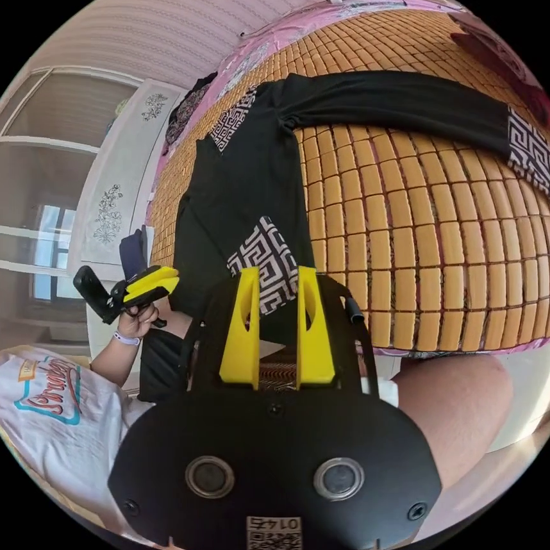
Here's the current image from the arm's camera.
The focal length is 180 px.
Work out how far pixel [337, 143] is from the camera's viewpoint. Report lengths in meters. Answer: Maybe 0.201 meters.
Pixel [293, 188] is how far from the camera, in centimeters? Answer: Looks like 24.2 centimeters.
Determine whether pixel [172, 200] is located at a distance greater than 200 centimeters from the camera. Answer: No
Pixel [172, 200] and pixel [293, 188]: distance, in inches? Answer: ~26.5 inches
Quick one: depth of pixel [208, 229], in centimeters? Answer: 38.0 centimeters, roughly.
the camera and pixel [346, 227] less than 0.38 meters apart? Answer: Yes
